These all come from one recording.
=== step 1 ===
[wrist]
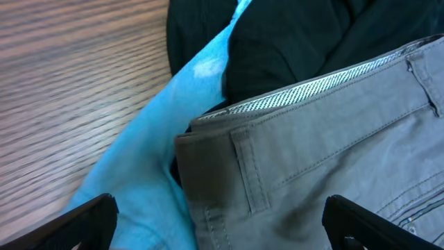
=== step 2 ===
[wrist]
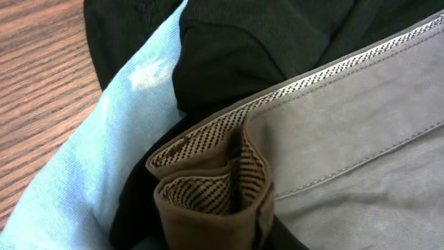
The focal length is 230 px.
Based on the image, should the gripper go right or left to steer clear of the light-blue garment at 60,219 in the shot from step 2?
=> right
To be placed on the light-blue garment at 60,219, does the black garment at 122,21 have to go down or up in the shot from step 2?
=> down
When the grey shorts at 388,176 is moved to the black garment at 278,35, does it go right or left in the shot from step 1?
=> left
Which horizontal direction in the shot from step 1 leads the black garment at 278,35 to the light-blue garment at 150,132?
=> left
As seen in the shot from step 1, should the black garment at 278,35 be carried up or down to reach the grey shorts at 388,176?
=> down
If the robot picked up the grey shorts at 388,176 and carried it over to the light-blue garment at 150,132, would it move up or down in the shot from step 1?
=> up
